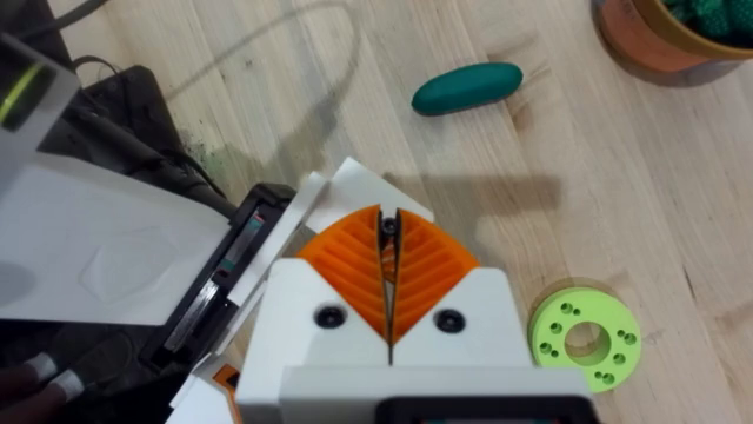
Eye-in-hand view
Judging by the image, how wide do you think the dark green vegetable located at <477, 84> is?
32 mm.

How long is it, the dark green vegetable located at <477, 84>?
91 mm.

